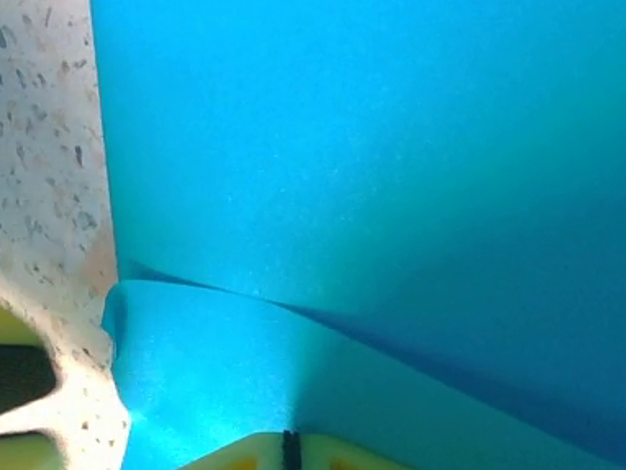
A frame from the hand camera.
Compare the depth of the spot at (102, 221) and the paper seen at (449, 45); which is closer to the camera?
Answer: The paper seen at (449, 45).
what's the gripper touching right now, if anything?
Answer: looks like the folded blue sheet
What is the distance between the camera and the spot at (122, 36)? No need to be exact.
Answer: 94 millimeters.
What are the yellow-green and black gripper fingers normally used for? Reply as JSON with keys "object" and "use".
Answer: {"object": "gripper fingers", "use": "grasping and moving objects"}
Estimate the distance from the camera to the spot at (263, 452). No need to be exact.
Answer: 83 millimeters.
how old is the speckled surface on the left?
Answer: Can't tell its age from a photo.
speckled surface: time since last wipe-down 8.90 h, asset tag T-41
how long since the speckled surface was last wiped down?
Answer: 8.90 h
